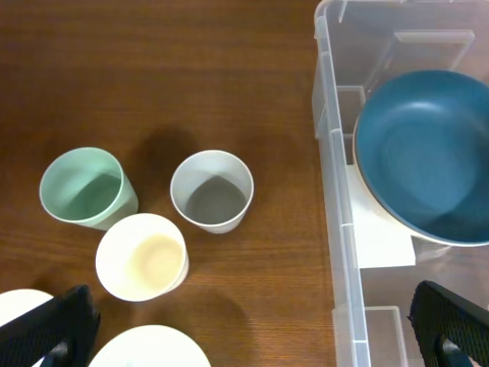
Prompt: To find the white dish at (151,346) in a copy of this photo flipped top-to-bottom, should you look on the left or right?
Response: left

Prompt: Cropping away the half of the image without the part of the white dish at (151,346), which half would be kept, right or left?
Response: left

